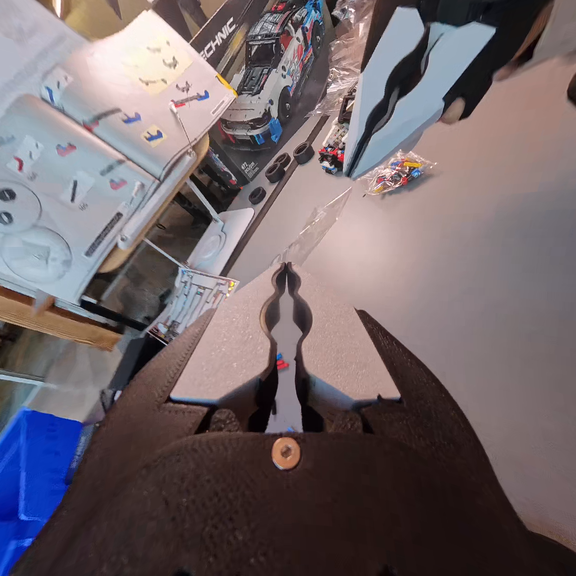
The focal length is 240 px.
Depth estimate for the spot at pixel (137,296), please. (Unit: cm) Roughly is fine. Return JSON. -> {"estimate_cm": 260}
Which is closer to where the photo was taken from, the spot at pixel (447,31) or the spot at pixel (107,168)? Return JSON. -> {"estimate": "spot at pixel (447,31)"}
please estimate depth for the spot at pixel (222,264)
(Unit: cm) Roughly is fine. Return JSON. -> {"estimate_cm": 50}
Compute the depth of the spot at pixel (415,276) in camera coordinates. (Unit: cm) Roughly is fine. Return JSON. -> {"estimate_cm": 26}
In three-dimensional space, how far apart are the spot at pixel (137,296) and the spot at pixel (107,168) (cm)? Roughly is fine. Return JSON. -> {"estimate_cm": 260}
